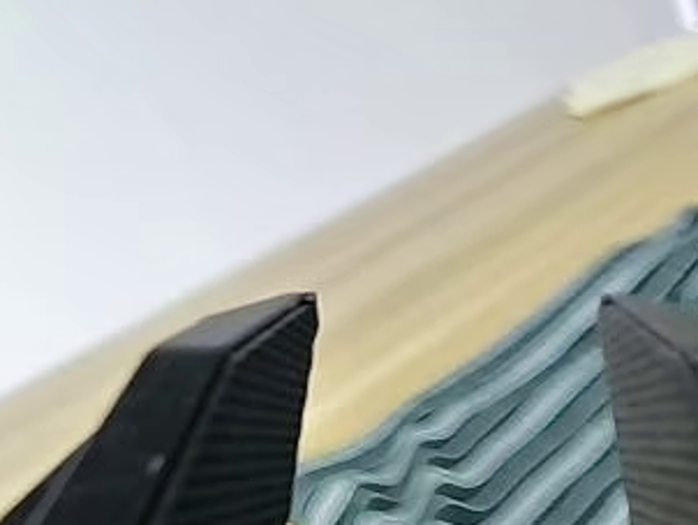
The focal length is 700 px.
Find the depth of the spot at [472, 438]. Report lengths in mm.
284
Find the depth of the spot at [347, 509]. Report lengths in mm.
282
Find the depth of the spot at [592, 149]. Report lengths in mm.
560
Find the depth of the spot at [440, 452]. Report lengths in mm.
286
